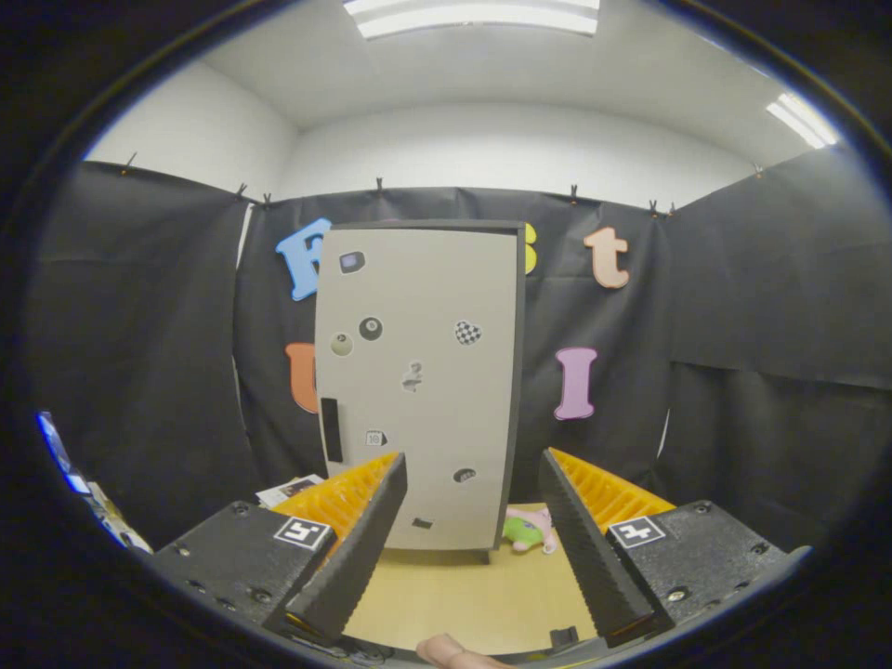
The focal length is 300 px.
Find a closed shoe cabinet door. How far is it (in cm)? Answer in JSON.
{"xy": [419, 390], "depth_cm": 54.1}
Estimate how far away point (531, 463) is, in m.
1.19
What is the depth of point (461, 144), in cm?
116.0
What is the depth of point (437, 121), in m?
1.17
